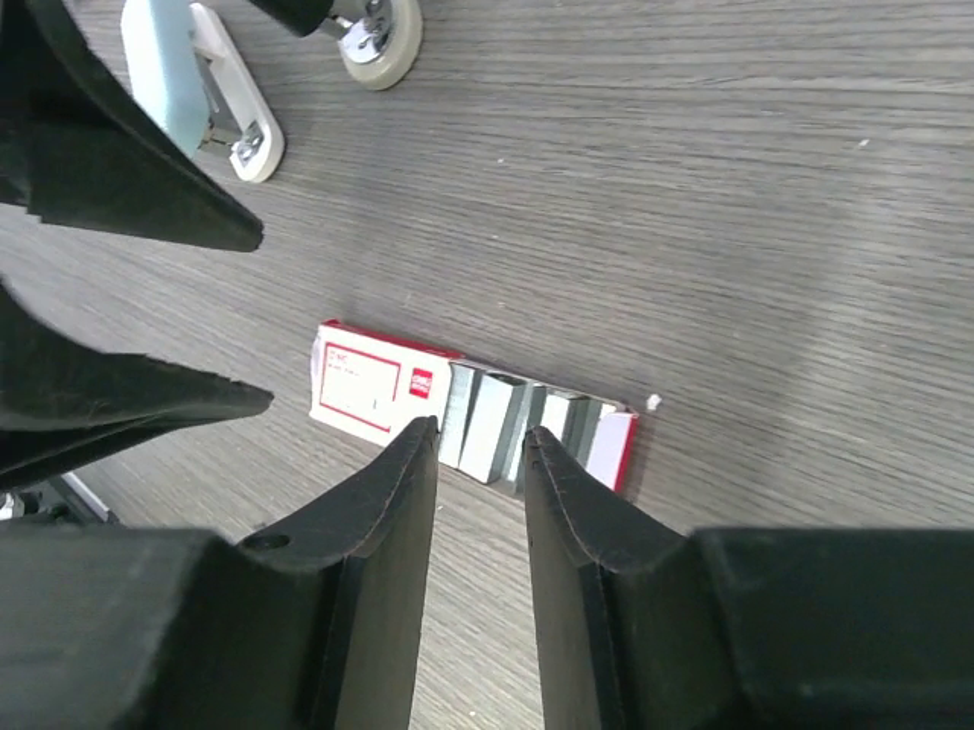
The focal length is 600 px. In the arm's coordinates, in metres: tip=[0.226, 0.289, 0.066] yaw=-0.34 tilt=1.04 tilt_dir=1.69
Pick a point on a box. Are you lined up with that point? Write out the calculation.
Box: pixel (376, 380)
Spot straight below the gripper: (565, 423)
Offset right in the picture ≈ -0.075 m
Offset up in the picture ≈ 0.012 m
Picture right, in the arm's axes = (cos(yaw), sin(yaw)) = (cos(-0.34), sin(-0.34)) = (0.943, -0.333)
Picture up, in the arm's axes = (-sin(yaw), cos(yaw)) = (0.333, 0.943)
Move = offset right × picture right + offset up × picture up = -0.075 × (0.943, -0.333) + 0.012 × (0.333, 0.943) = (-0.067, 0.036) m
Target = tip + move = (0.226, 0.289) + (-0.067, 0.036) = (0.159, 0.325) m
Distance to move = √((-0.067)² + 0.036²) = 0.076 m
Lined up (within 0.02 m)? 0.076 ≥ 0.02, so no
